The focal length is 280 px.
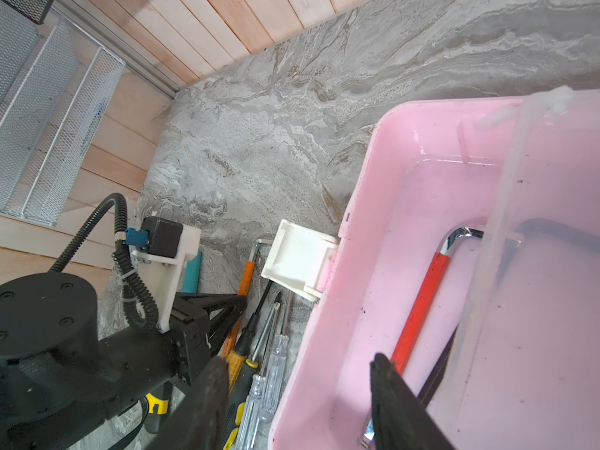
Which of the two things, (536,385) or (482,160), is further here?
(482,160)

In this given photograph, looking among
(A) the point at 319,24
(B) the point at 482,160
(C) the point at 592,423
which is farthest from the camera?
(A) the point at 319,24

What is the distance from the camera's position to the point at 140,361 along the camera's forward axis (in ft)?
0.74

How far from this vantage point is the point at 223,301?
0.30m

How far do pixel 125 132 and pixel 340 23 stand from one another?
557 millimetres

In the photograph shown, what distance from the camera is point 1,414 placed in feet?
0.51

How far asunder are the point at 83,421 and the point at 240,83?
19.41 inches

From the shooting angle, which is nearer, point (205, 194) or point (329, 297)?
point (329, 297)

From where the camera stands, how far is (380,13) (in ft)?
1.16

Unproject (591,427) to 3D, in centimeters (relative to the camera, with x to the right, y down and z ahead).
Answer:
(16.5, 10.6, 16.5)

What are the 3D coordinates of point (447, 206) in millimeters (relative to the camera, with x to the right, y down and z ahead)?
(125, -15, 237)

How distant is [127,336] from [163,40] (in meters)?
0.60

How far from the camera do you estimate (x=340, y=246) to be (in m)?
0.21

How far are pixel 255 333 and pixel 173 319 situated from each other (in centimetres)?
10.2

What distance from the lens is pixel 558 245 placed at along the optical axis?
0.19 m

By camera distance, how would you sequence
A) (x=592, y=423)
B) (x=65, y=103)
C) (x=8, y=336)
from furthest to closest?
(x=65, y=103) > (x=592, y=423) > (x=8, y=336)

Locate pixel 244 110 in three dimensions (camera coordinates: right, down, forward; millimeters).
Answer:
(-97, -188, 471)

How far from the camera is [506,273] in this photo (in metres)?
0.20

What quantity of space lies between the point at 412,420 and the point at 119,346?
0.24m

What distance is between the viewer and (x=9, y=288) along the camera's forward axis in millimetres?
159

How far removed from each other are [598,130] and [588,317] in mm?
108

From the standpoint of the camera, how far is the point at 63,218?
57.5 cm

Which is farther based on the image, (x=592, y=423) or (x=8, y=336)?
(x=592, y=423)
